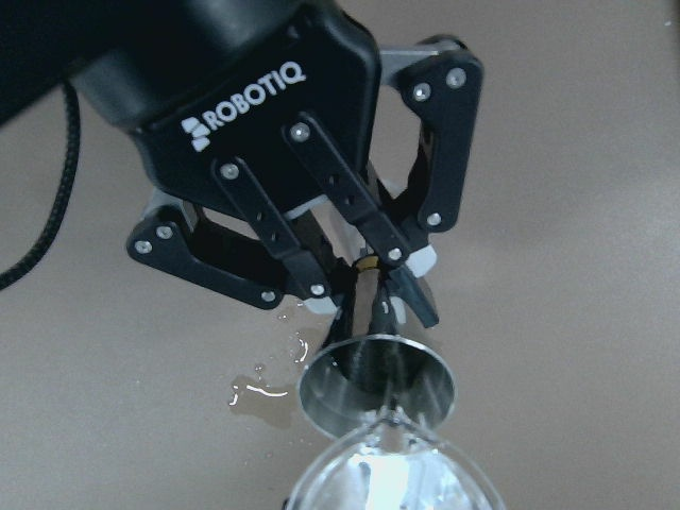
(1) Compare the depth of the steel cup at 377,386 and pixel 131,473; which is closer to the camera?
Solution: steel cup at 377,386
(2) Compare the depth of pixel 261,89 and pixel 289,283; which is closer to the camera?
Solution: pixel 261,89
(3) Compare the depth of pixel 204,114 and pixel 662,158; which is closer to the camera?
Solution: pixel 204,114
(4) Compare the depth of pixel 505,289 and pixel 202,490; which is closer to the camera?
Solution: pixel 505,289
(5) Judging from the image, how far is the steel cup at 377,386 from pixel 131,473? Give it in centimeters. Digits only.
Solution: 31.1
